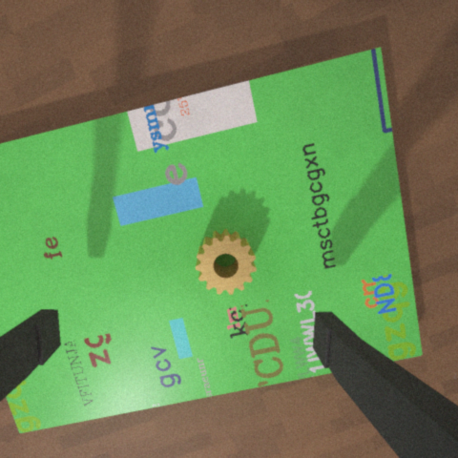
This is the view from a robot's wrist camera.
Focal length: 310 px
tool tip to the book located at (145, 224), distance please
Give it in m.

0.052 m

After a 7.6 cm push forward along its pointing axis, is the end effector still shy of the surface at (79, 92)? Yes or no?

no

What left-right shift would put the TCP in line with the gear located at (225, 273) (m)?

right 0.016 m

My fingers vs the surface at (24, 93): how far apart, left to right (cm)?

left 8.4 cm

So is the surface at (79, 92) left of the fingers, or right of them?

left

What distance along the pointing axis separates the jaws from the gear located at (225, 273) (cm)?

1.7 cm

